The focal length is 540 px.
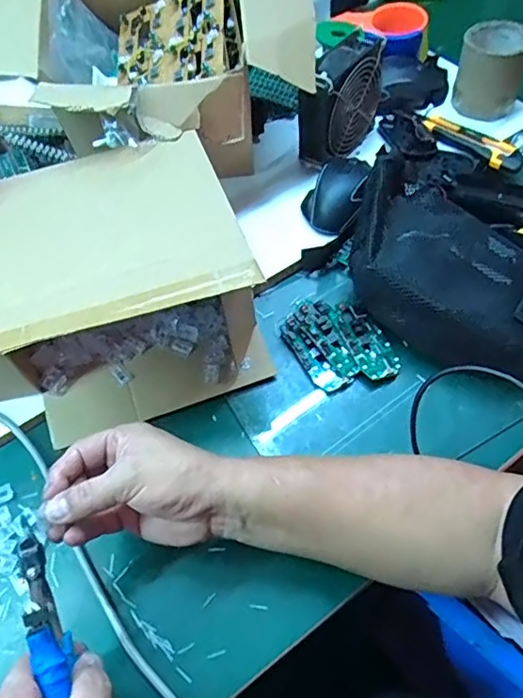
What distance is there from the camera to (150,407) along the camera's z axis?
52.7cm

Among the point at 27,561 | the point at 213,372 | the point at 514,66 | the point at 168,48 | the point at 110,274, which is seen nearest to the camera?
the point at 27,561

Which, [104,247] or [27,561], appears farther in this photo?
[104,247]

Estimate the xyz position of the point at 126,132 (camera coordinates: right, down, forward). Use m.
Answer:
(-0.128, -0.206, 0.513)

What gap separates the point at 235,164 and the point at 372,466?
1.397ft

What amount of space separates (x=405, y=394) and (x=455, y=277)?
0.123 metres

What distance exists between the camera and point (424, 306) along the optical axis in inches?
19.89

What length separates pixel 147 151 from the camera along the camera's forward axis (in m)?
0.531

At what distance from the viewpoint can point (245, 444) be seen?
51.1cm

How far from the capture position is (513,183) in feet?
2.082

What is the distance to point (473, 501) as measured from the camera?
39.7 centimetres

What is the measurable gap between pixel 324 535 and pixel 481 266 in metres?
0.311

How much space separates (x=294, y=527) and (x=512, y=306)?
290 mm

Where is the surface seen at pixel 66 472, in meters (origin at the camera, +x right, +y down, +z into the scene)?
(-0.145, 0.092, 0.402)

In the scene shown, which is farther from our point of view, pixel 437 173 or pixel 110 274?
pixel 437 173

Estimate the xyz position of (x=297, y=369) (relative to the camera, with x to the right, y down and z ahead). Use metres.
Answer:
(0.036, 0.020, 0.543)

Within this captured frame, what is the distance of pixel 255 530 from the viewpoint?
1.307ft

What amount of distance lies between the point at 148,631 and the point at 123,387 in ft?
0.716

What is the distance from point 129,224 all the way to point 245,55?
22.7 centimetres

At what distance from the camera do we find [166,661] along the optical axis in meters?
0.418

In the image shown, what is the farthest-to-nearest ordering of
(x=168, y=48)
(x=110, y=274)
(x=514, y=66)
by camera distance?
(x=514, y=66) → (x=168, y=48) → (x=110, y=274)

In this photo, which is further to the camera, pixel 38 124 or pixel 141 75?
pixel 38 124

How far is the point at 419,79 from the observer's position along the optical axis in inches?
28.87
